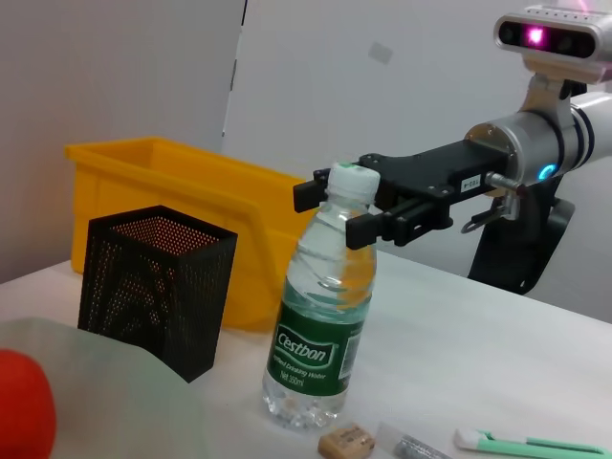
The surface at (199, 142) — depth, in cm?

I'd estimate 82.7 centimeters.

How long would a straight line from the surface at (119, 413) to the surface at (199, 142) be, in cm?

~55.6 centimeters

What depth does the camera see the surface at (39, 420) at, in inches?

Its depth is about 11.4 inches.

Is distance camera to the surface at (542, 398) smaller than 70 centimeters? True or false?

True

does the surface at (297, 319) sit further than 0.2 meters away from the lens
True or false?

True

